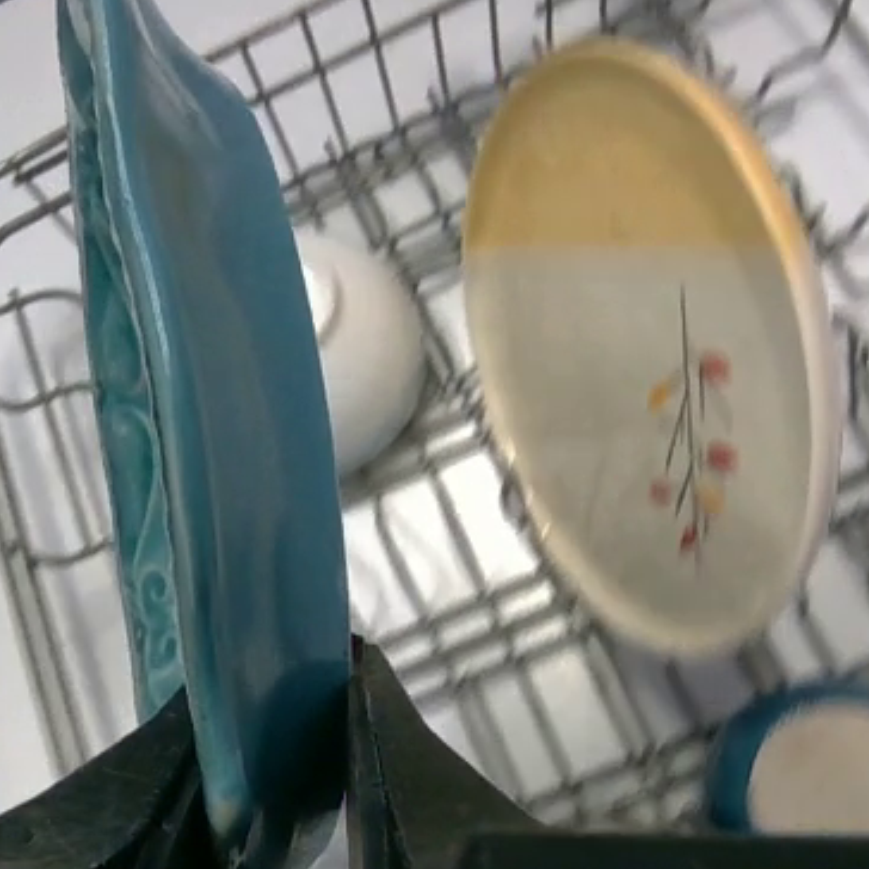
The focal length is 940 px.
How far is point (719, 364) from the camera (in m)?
0.273
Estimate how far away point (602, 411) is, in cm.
34.3
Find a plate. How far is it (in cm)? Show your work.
Pixel: (660, 373)
Edges: (586, 44), (720, 648)
Span in pixels = √((720 − 586)² + (648 − 44)²) = 619 px
True span ≈ 19.4 cm
Distance from the camera = focal length × true span ÷ span in pixels = 940 × 19.4 ÷ 619 = 29.5 cm
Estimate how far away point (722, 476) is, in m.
0.288
